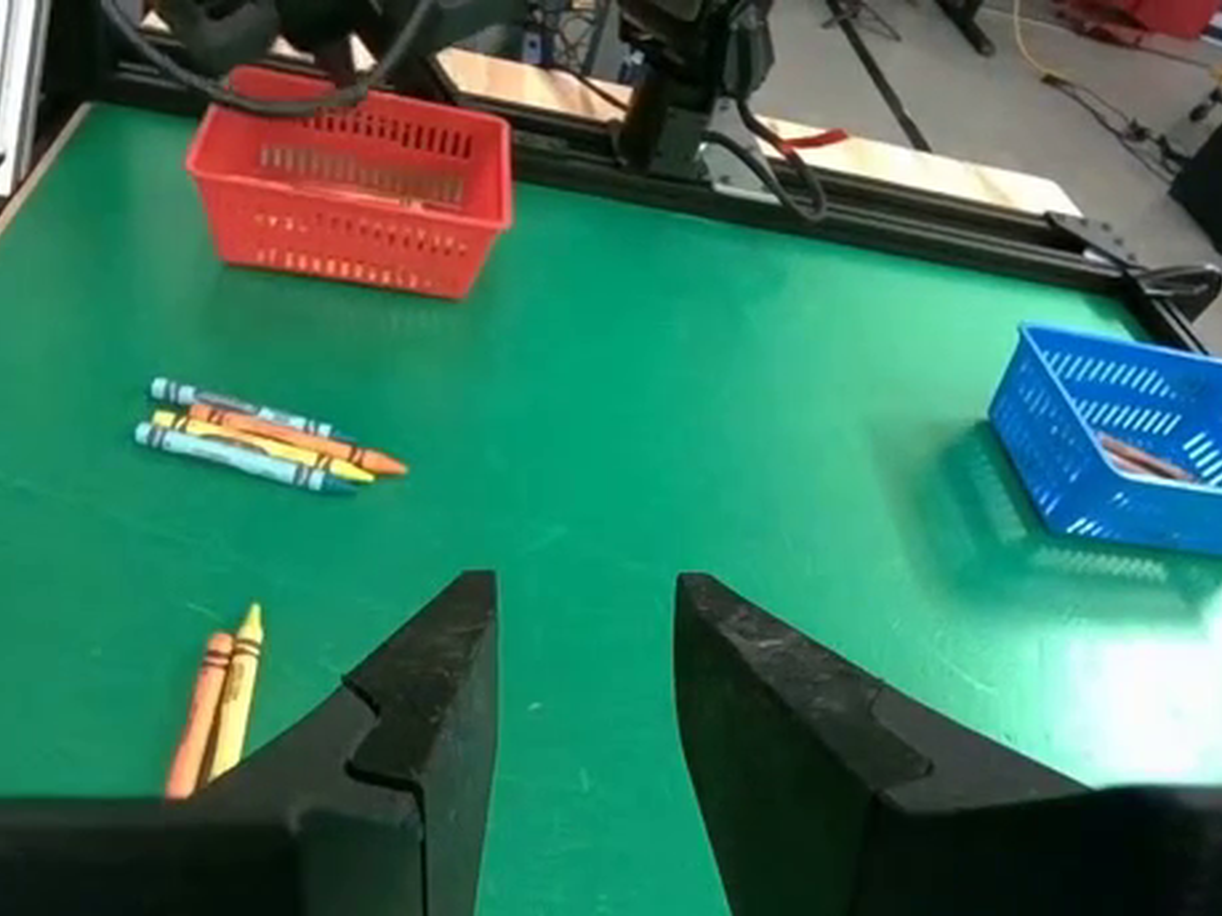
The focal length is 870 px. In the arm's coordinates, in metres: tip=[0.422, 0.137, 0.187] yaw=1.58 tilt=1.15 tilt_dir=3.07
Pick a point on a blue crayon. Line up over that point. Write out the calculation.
Blue crayon: at (240, 456)
Going straight down, the gripper lands: below the image
Offset right in the image ≈ -0.095 m
Offset up in the image ≈ 0.187 m
Image right, in the arm's axes = (cos(yaw), sin(yaw)) = (cos(1.58), sin(1.58)) = (-0.009, 1.000)
Image up, in the arm's axes = (-sin(yaw), cos(yaw)) = (-1.000, -0.009)
Move = offset right × image right + offset up × image up = -0.095 × (-0.009, 1.000) + 0.187 × (-1.000, -0.009) = (-0.186, -0.097) m
Goal = tip + move = (0.422, 0.137) + (-0.186, -0.097) = (0.236, 0.040) m
Distance to move = √((-0.186)² + (-0.097)²) = 0.210 m
Already lined up (within 0.02 m)? 0.210 ≥ 0.02, so no
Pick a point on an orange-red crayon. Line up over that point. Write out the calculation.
Orange-red crayon: at (363, 456)
Going straight down, the gripper lands: below the image
Offset right in the image ≈ -0.047 m
Offset up in the image ≈ 0.197 m
Image right, in the arm's axes = (cos(yaw), sin(yaw)) = (cos(1.58), sin(1.58)) = (-0.009, 1.000)
Image up, in the arm's axes = (-sin(yaw), cos(yaw)) = (-1.000, -0.009)
Move = offset right × image right + offset up × image up = -0.047 × (-0.009, 1.000) + 0.197 × (-1.000, -0.009) = (-0.197, -0.049) m
Goal = tip + move = (0.422, 0.137) + (-0.197, -0.049) = (0.225, 0.088) m
Distance to move = √((-0.197)² + (-0.049)²) = 0.203 m
Already lined up (within 0.02 m)? 0.203 ≥ 0.02, so no
